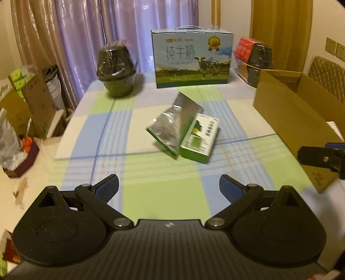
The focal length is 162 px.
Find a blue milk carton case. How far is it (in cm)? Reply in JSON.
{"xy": [192, 58], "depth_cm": 48.4}
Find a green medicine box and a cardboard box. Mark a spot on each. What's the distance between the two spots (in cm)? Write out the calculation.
Green medicine box: pixel (199, 138), depth ≈ 32.8 cm
Cardboard box: pixel (291, 116), depth ≈ 29.8 cm
Offset in the image plane ≈ 22.9 cm
Depth offset = 32.8 - 29.8 = 3.0 cm
Total distance = √(offset in the image plane² + depth offset²) = √(22.9² + 3.0²) = 23.1 cm
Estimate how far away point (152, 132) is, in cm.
32.7
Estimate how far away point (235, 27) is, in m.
0.678
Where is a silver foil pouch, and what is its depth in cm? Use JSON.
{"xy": [174, 123], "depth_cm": 34.0}
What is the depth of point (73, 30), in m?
0.991
